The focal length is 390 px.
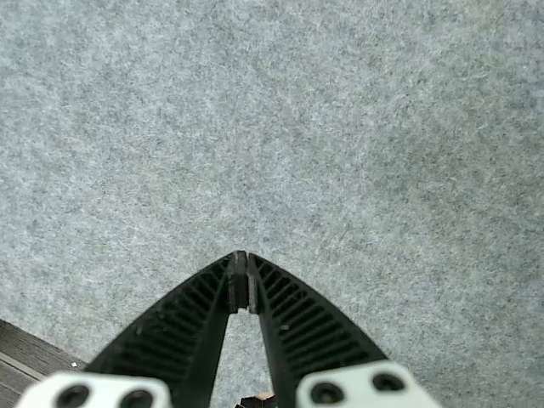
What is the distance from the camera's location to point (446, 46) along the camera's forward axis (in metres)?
0.22

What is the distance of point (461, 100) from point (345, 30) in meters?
0.08

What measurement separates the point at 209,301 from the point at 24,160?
0.682 ft

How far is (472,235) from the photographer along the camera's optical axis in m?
0.25

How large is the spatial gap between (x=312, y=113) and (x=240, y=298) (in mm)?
145

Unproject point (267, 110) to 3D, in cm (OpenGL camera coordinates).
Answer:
(0.3, 5.5, -23.5)

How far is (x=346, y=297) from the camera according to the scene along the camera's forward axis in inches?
10.26

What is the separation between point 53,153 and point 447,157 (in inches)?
9.74

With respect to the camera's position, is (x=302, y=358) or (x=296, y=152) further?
(x=296, y=152)

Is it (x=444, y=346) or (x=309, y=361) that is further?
(x=444, y=346)

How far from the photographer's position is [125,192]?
254 millimetres

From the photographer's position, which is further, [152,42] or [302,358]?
[152,42]

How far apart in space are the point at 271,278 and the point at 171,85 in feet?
0.53

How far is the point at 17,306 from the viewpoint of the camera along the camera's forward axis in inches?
10.97

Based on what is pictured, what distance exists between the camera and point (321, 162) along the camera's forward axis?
241mm

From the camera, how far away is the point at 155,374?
0.08m

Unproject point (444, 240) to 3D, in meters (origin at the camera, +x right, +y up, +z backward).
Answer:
(0.117, -0.026, -0.248)

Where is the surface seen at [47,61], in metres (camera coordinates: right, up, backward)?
(-0.131, 0.085, -0.237)

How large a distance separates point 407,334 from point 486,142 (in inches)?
5.29

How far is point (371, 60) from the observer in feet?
0.74

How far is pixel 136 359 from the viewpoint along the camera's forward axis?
0.276 ft
